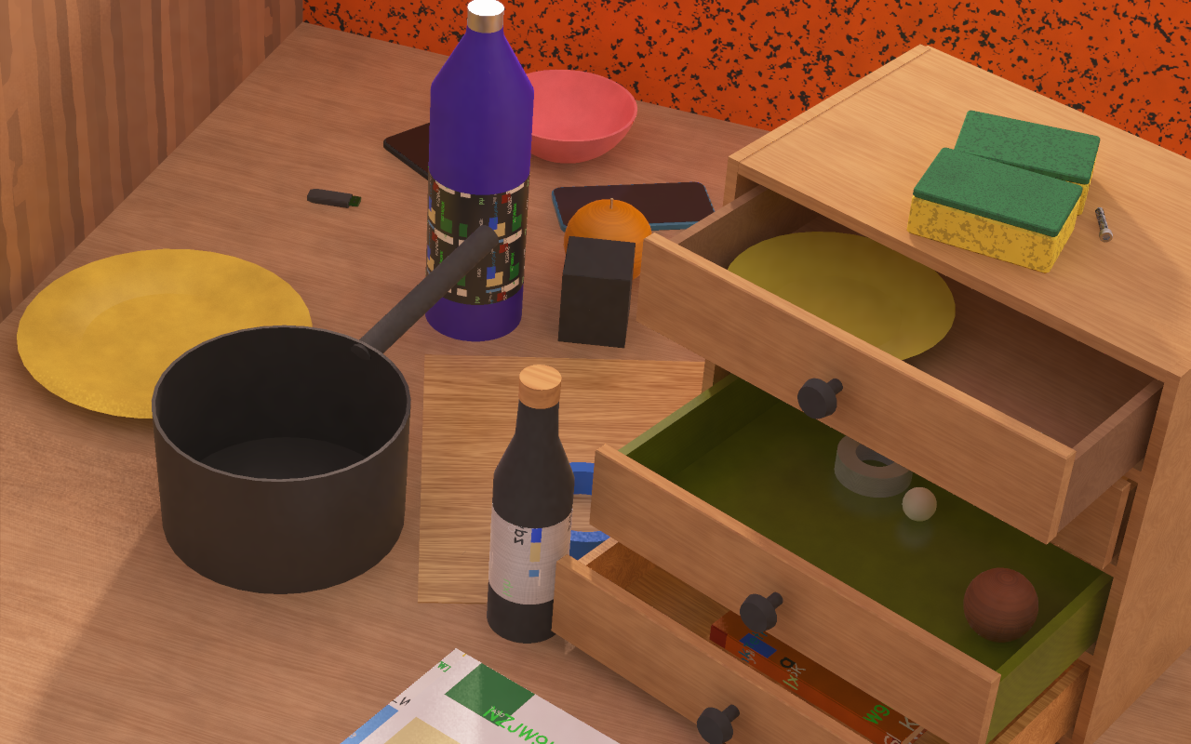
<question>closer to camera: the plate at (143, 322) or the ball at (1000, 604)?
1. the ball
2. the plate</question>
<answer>1.</answer>
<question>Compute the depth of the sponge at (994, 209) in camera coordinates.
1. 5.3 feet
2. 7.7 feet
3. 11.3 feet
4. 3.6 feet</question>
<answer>1.</answer>
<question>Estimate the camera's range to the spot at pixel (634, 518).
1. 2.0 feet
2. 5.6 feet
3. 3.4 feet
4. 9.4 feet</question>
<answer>2.</answer>
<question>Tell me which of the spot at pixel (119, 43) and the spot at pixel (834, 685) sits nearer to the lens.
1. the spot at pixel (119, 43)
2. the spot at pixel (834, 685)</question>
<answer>2.</answer>
